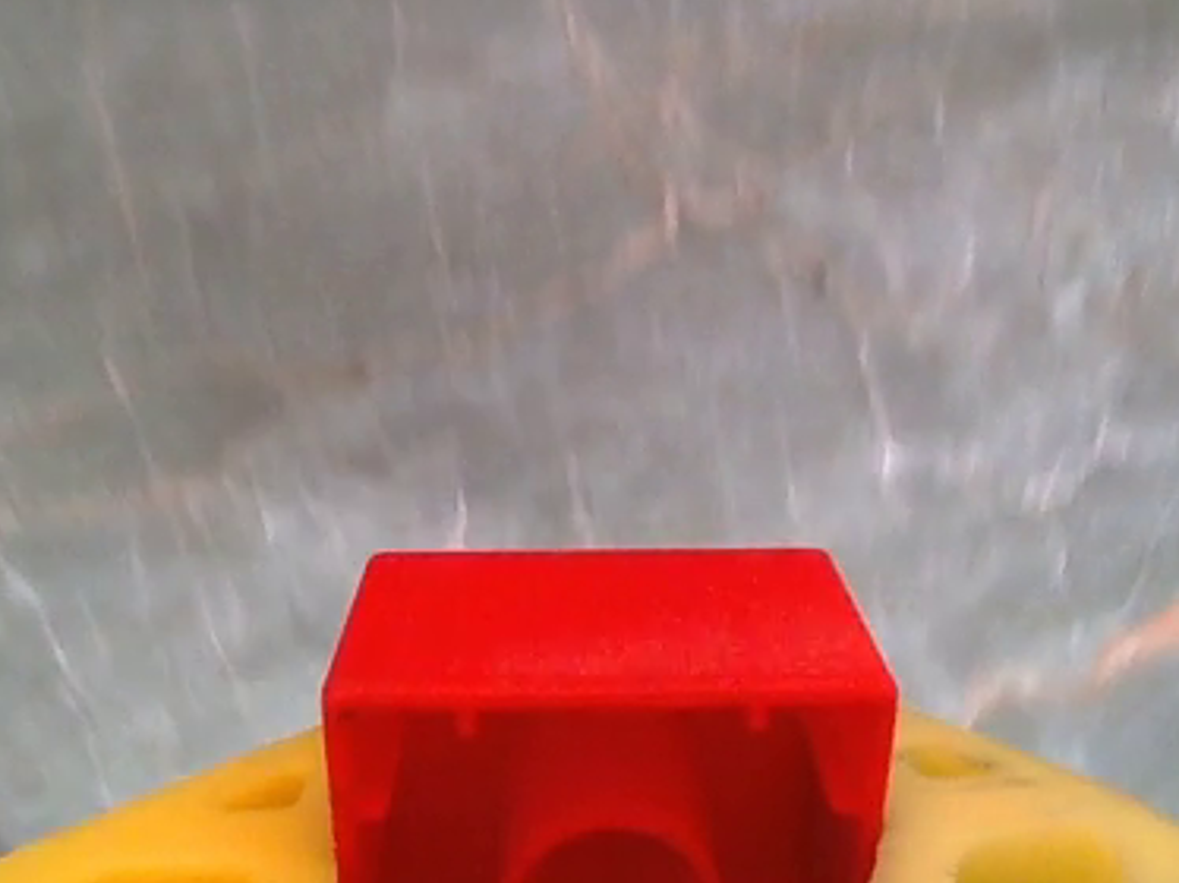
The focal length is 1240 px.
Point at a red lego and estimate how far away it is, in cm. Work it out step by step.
Location: (606, 764)
Opposite edges: (335, 813), (881, 813)
Size in the image = 881 - 335 = 546 px
Actual size ≈ 2.7 cm
Distance = focal length * actual size / size in the image = 1240 * 2.7 / 546 = 6.1 cm
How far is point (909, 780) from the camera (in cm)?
7.8
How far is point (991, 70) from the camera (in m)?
0.203
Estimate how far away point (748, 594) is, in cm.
6.9
